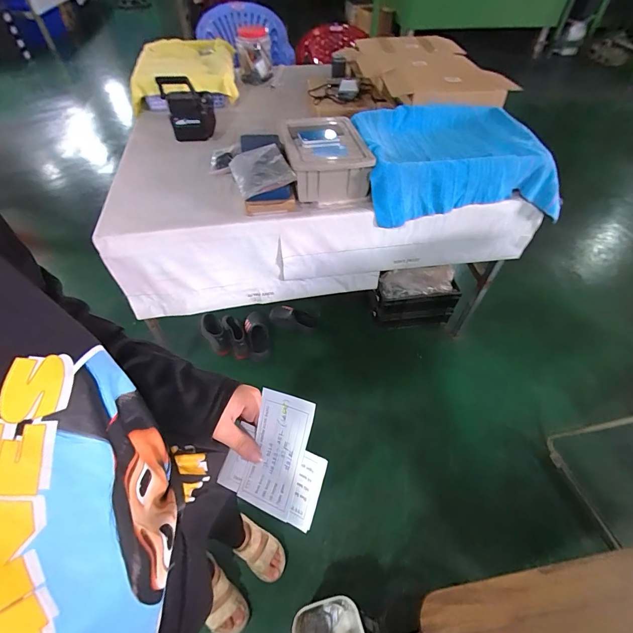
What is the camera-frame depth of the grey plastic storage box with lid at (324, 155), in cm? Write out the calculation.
Edges: (287, 159), (376, 159)
True span across the line of sight ≈ 25.0 cm
Span in pixels = 376 − 287 = 89 px
Focal length ≈ 350 px
Depth = focal length × true span / span in pixels = 350 × 25.0 / 89 = 98.3 cm
